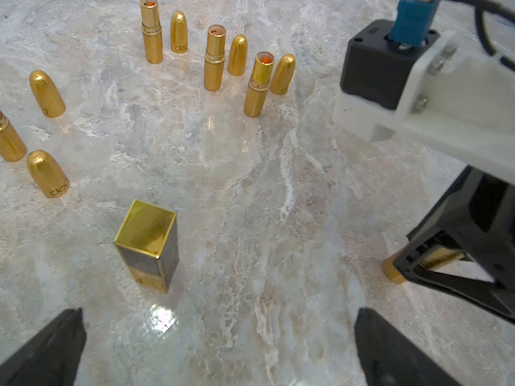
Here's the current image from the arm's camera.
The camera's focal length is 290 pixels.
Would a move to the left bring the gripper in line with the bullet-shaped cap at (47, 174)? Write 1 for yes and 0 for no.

1

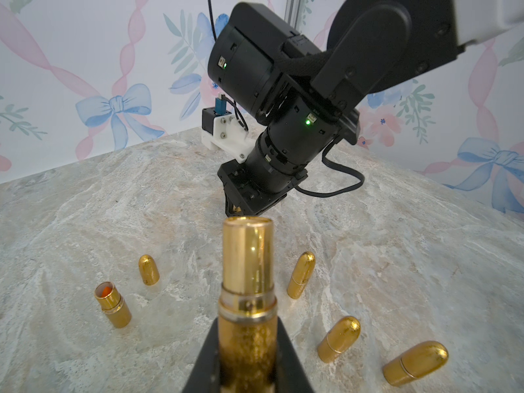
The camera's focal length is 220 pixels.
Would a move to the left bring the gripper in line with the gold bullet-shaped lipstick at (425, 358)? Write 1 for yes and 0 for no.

0

